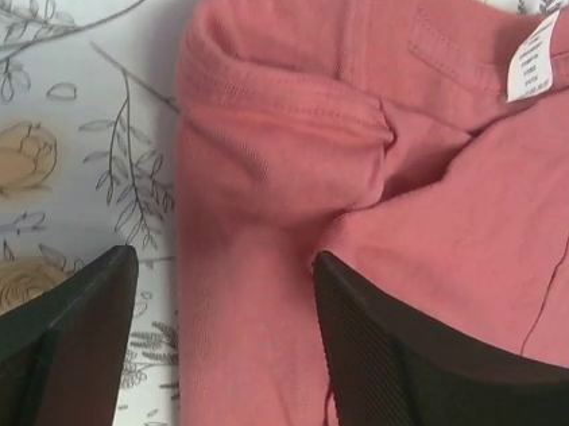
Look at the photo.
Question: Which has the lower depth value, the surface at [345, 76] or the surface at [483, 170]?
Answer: Between the surface at [483, 170] and the surface at [345, 76], the nearer to the camera turns out to be the surface at [345, 76].

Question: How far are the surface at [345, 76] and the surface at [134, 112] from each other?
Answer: The distance from the surface at [345, 76] to the surface at [134, 112] is 6.2 cm.

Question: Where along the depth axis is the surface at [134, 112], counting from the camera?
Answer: The distance between the lens and the surface at [134, 112] is 13.3 cm.

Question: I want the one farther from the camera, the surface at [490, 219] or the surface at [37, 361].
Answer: Ranking the surface at [490, 219] and the surface at [37, 361] by depth, the farther comes out as the surface at [490, 219].

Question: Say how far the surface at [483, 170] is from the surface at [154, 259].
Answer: Going straight from the surface at [483, 170] to the surface at [154, 259] covers 13.0 cm.

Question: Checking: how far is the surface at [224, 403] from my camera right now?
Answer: The z-distance from the camera to the surface at [224, 403] is 18.5 cm.

